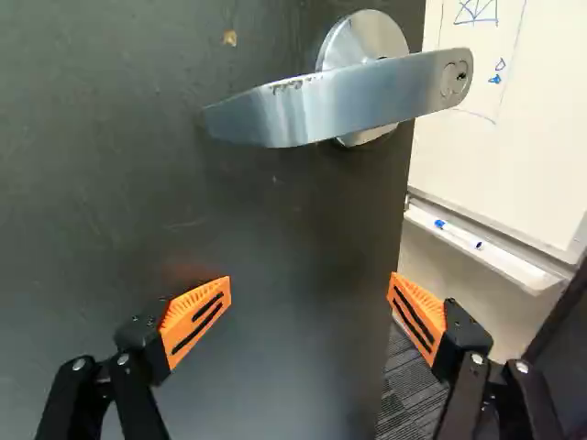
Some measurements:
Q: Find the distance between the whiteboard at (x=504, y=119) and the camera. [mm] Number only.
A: 424
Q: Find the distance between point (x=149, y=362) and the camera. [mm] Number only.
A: 102
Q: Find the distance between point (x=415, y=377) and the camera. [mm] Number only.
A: 880
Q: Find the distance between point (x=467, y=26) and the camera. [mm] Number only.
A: 436
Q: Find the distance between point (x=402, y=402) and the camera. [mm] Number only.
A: 812
